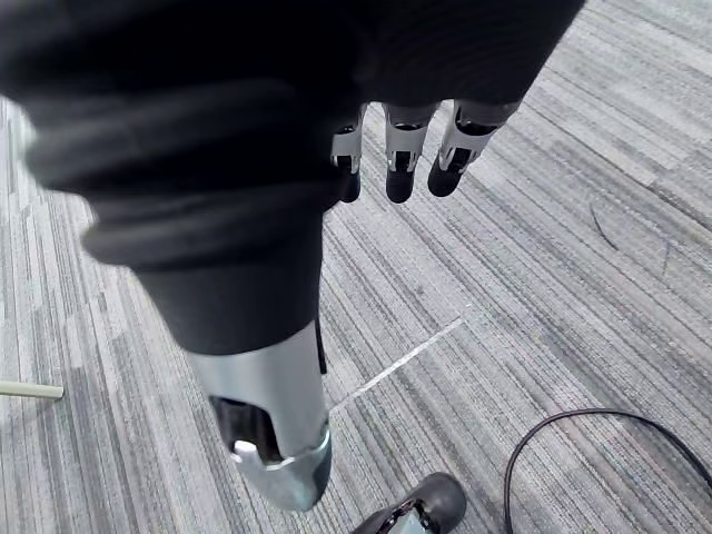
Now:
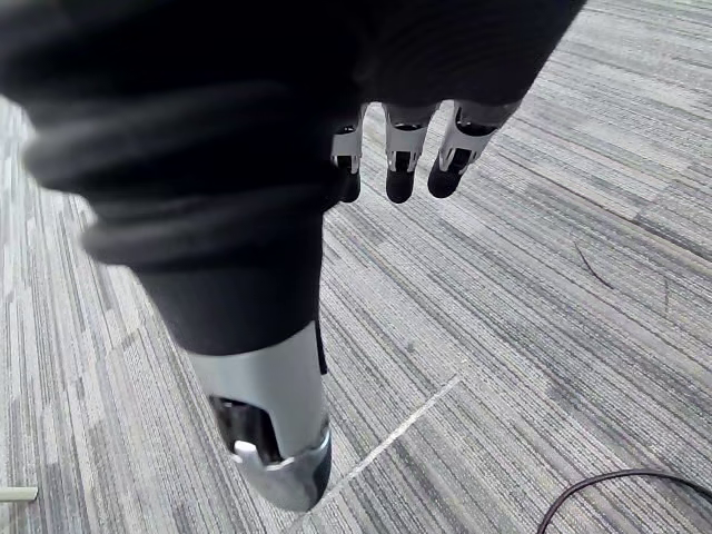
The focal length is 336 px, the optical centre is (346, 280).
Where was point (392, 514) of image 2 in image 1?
[389, 427]
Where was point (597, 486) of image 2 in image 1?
[572, 419]
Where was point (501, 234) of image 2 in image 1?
[520, 189]
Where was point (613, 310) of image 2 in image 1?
[614, 270]
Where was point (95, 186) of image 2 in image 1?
on the gripper
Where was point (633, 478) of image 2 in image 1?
[605, 415]
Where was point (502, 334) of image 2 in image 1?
[507, 284]
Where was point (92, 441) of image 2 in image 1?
[116, 350]
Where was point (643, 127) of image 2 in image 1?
[676, 94]
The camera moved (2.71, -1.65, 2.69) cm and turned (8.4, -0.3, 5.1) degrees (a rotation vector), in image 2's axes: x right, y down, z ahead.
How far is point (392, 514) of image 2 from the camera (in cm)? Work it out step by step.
Match in image 1: (389, 427)
Lens distortion: small
Corrected for the turn = (389, 427) rotated by (-8.4, 0.3, -5.1) degrees = (411, 485)
Disparity in y = 485 - 514 = -29 px
Pixels from centre = 485 - 280 = 205 px
Depth = (focal length * move down - pixels from centre * move ahead) / disparity = (336 * (-1.65) - 205 * 2.69) / (-29) = (-554.4 - 551.45) / (-29) = -1105.85 / (-29) = 38.1 cm
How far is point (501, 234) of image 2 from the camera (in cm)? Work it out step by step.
Match in image 1: (520, 189)
Lens distortion: small
Corrected for the turn = (520, 189) rotated by (-8.4, 0.3, -5.1) degrees = (510, 225)
Disparity in x = 510 - 501 = 9 px, too small to triangulate
Depth ≈ 51.0 cm
